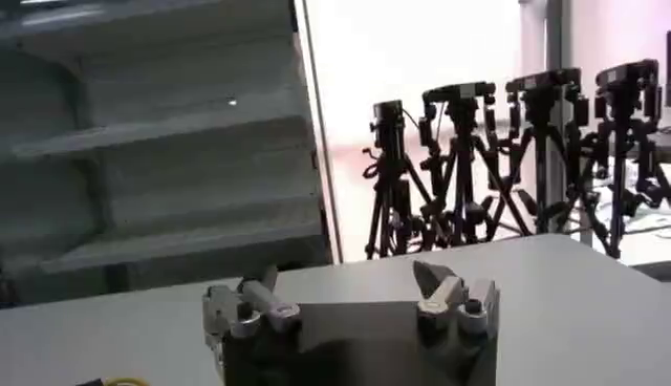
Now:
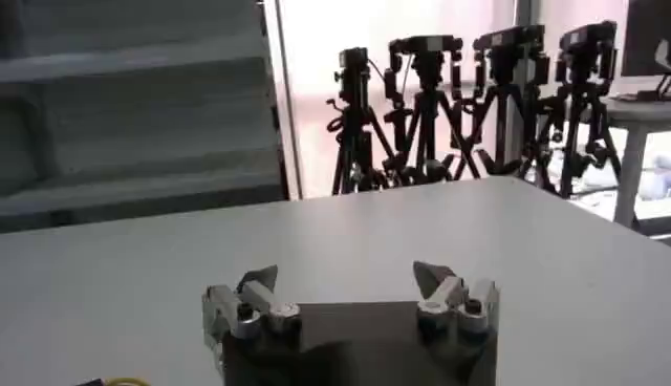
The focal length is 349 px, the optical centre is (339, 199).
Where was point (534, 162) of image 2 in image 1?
[578, 202]
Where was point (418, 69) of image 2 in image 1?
[452, 116]
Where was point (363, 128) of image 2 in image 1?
[400, 177]
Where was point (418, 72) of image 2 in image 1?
[452, 118]
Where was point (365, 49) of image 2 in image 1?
[399, 101]
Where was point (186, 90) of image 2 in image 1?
[229, 145]
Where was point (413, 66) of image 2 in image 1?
[447, 113]
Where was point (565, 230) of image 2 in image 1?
[634, 303]
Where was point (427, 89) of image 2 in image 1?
[462, 135]
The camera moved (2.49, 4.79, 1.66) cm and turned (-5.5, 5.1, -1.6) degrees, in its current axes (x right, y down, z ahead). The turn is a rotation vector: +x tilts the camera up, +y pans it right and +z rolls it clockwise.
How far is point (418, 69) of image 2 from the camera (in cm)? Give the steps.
In image 1: (452, 116)
Lens distortion: small
Without the rotation = (452, 116) rotated by (5.5, -5.1, 1.6) degrees = (424, 85)
Parallax in y = 85 - 69 = 16 px
Pixels from centre = 85 - 199 = -114 px
Depth = (focal length · move down - pixels from centre · move ahead) / parallax = (349 · 4.79 - (-114) · 1.66) / 16 = (1671.71 - (-189.24)) / 16 = 1860.95 / 16 = 116.3 cm
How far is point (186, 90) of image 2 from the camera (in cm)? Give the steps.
In image 1: (229, 145)
Lens distortion: small
Without the rotation = (229, 145) rotated by (5.5, -5.1, 1.6) degrees = (193, 104)
Parallax in y = 104 - 90 = 14 px
Pixels from centre = 104 - 199 = -95 px
Depth = (focal length · move down - pixels from centre · move ahead) / parallax = (349 · 4.79 - (-95) · 1.66) / 14 = (1671.71 - (-157.7)) / 14 = 1829.41 / 14 = 130.7 cm
